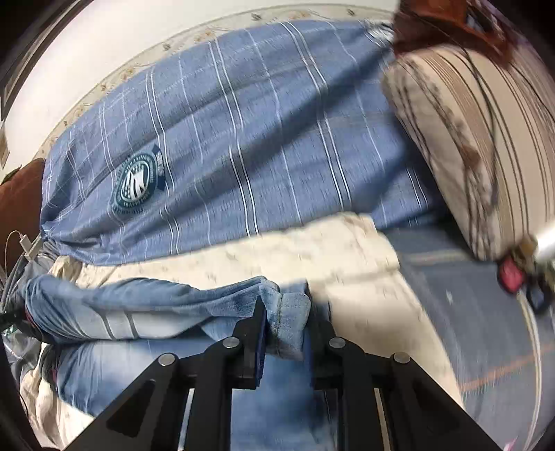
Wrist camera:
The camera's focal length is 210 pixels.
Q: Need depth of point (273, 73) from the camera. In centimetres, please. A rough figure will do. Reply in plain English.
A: I'd say 29 cm.
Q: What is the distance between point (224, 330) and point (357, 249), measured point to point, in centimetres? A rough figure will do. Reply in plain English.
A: It's about 19 cm.
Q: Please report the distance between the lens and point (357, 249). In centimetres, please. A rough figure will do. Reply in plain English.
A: Around 26 cm.
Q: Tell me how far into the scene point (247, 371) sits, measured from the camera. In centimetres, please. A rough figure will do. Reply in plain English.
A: It's about 6 cm away.
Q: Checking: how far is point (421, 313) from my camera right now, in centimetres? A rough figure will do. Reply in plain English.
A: Around 20 cm.
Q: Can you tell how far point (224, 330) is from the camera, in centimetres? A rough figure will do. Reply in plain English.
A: Approximately 16 cm.
